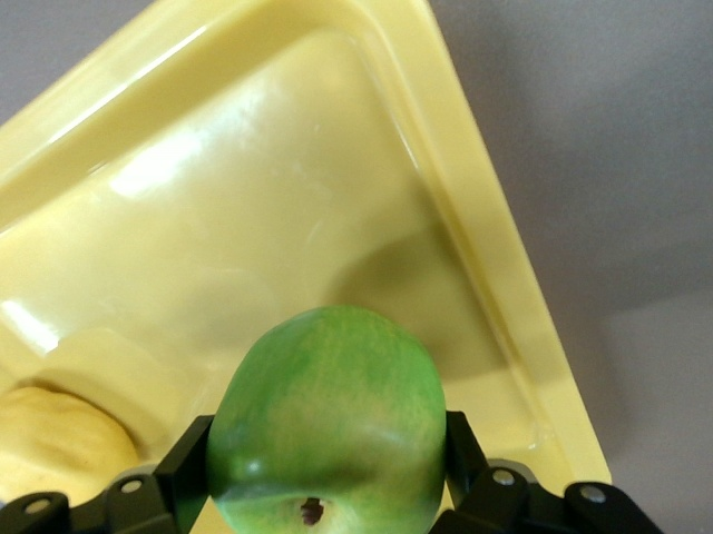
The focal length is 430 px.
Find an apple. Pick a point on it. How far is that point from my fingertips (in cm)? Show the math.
Where the fingertips would meet: at (330, 425), depth ≈ 16.4 cm
Apple: at (329, 422), depth ≈ 11.5 cm
Ahead = object depth − fingertip depth = 11.5 − 16.4 = -4.9 cm
Right of the fingertips ≈ 0.3 cm
Down from the fingertips ≈ -1.9 cm
Distance = √(ahead² + right² + down²) = √((-4.9)² + 0.3² + (-1.9)²) = 5.3 cm
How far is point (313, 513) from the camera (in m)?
0.120
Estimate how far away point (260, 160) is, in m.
0.164
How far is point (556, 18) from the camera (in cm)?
12.6
